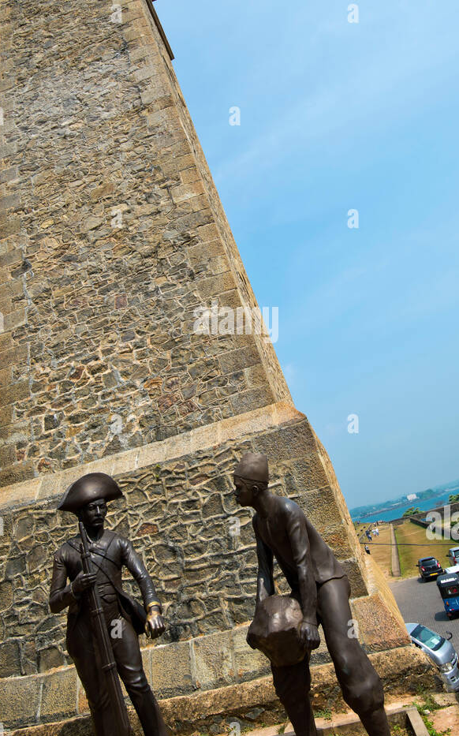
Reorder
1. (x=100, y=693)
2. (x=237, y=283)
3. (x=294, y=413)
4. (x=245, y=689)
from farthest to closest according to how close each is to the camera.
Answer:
1. (x=237, y=283)
2. (x=294, y=413)
3. (x=245, y=689)
4. (x=100, y=693)

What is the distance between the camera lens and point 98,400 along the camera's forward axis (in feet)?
22.2

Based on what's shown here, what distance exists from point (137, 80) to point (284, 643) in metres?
7.52

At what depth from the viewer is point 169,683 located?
525 cm

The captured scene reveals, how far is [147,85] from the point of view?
315 inches

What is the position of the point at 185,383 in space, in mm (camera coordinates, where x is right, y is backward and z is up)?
(-491, -6521, -175)

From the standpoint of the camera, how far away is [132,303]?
23.1 ft

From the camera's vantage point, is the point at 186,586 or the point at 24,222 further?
the point at 24,222

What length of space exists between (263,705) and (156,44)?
8336 millimetres

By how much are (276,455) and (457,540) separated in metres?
44.4

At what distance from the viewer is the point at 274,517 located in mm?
3561

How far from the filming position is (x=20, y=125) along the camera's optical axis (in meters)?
8.47

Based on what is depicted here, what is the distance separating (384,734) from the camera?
323 cm

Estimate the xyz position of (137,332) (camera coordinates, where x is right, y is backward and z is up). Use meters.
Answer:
(-1.09, -6.89, 0.42)

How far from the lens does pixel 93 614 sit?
391 centimetres

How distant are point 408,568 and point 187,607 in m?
42.9

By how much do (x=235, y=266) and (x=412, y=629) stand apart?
8.55 meters

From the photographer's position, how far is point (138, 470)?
6098mm

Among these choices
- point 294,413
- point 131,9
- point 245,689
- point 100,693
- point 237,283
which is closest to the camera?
point 100,693

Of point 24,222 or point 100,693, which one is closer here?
point 100,693

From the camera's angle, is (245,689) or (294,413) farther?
(294,413)

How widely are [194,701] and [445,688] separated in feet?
6.70

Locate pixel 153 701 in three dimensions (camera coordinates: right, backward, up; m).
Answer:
(-0.52, -4.05, -2.30)
